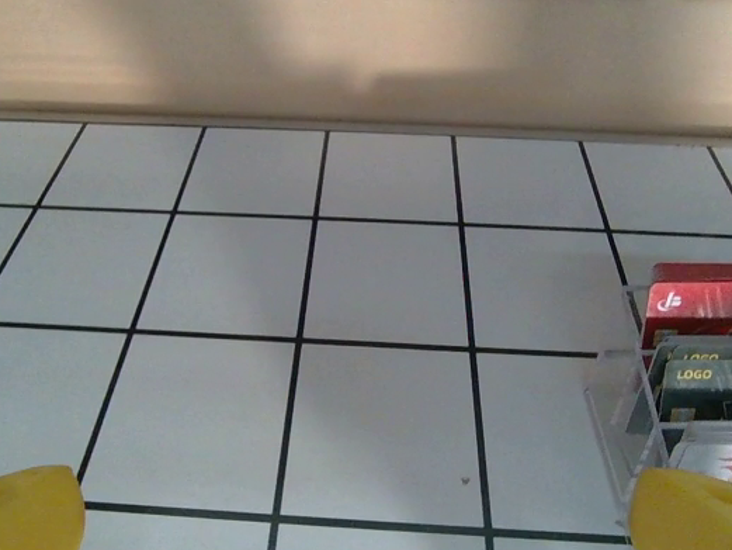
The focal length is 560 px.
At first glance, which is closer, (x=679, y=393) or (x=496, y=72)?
(x=679, y=393)

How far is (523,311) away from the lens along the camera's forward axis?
33.7 cm

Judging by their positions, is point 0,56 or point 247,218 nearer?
point 247,218

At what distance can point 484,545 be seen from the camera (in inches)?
9.90

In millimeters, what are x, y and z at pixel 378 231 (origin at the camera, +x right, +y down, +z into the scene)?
(8, -29, 377)

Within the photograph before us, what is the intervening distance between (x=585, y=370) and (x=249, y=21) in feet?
1.116

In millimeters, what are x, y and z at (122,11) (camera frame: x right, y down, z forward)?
(-184, -199, 418)

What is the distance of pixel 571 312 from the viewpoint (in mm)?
337

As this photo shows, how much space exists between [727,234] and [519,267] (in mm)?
151

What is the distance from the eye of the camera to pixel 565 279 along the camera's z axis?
0.355 meters

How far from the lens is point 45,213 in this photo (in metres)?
0.382

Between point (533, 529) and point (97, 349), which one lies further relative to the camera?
point (97, 349)

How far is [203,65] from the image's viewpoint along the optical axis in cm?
44.6

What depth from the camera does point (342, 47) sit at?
43.3 cm

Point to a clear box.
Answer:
[616, 418]

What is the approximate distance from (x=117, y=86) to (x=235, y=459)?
34.4cm

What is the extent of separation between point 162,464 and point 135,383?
5.2cm

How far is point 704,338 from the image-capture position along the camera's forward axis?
24.5 cm
